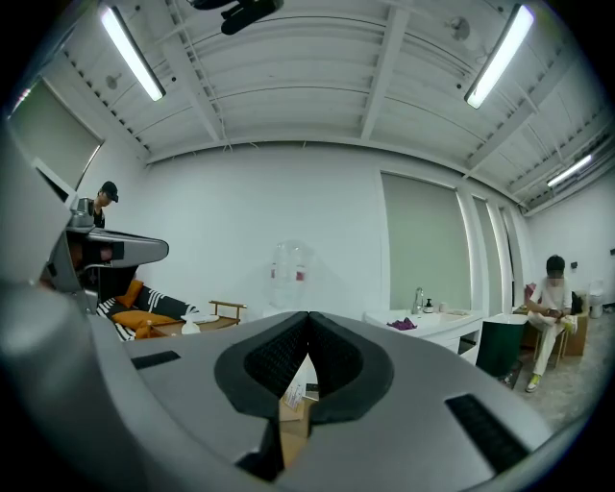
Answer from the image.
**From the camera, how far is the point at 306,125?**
approx. 1.54 m

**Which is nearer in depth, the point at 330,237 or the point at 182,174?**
the point at 330,237

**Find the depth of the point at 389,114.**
approx. 1.22 m

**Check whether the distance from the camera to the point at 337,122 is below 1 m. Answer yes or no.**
no

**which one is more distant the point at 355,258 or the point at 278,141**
the point at 278,141

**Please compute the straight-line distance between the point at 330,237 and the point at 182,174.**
approx. 2.40 m

